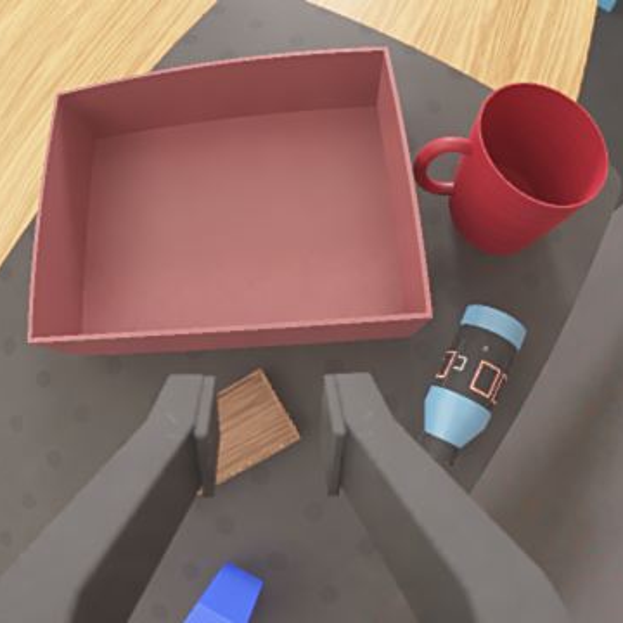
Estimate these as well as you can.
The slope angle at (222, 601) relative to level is 90 degrees.
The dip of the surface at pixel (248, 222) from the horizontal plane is 0 degrees.
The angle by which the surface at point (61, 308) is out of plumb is 0 degrees.
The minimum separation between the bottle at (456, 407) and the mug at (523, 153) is 0.05 metres.
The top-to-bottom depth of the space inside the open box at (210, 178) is 0.08 metres.
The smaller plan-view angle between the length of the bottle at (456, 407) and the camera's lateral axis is 63 degrees.
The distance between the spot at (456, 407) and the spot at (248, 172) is 0.24 metres.
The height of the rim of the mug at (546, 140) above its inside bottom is 0.11 metres.
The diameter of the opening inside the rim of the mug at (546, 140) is 0.09 metres.
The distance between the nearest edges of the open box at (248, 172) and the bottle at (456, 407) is 0.03 metres.
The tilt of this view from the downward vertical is 11 degrees.
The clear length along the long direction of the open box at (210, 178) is 0.26 metres.
